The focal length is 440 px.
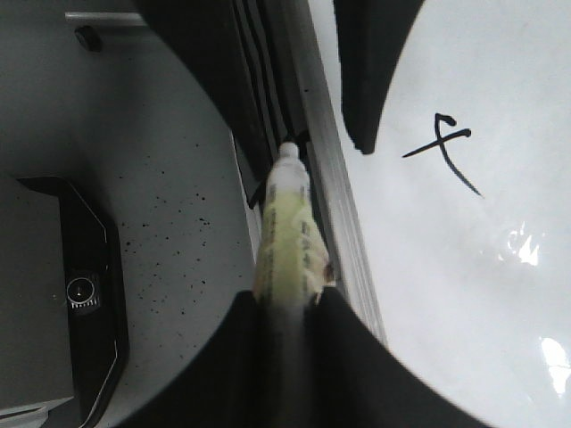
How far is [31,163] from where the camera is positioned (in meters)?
1.037

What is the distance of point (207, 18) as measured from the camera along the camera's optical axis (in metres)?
0.104

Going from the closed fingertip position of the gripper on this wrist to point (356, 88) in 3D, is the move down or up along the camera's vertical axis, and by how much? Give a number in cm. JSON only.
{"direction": "up", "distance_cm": 6.7}

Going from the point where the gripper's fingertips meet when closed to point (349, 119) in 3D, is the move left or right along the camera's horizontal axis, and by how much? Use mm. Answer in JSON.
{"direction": "right", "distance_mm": 20}

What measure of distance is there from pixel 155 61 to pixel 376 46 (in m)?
1.182

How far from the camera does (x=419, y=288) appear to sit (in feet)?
0.854

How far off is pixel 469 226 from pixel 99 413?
86.4 cm

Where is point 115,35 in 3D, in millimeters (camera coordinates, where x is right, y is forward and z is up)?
(-463, 1176, 453)

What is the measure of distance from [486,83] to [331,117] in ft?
0.321

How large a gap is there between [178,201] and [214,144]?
0.179m

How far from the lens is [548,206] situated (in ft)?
0.744

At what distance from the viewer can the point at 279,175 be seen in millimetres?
152

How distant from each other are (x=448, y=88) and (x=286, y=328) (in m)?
0.208

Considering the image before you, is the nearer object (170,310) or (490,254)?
(490,254)

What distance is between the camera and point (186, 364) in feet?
3.256

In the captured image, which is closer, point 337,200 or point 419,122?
point 419,122

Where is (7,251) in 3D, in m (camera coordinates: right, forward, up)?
(-0.404, 0.633, -0.066)

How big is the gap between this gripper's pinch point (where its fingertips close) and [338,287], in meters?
0.182

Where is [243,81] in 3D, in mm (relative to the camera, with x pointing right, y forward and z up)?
(-13, 120, 34)

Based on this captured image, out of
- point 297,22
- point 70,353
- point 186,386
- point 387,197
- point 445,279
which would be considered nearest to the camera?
point 186,386

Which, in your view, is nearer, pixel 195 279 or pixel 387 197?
pixel 387 197

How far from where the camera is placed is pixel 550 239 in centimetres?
22.5

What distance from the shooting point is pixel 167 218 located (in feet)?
3.550

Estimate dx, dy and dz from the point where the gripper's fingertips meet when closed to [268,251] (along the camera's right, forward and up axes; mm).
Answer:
(-7, 8, 19)

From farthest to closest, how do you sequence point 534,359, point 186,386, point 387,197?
1. point 387,197
2. point 534,359
3. point 186,386

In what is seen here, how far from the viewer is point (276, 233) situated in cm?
12.9

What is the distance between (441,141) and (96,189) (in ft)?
3.210
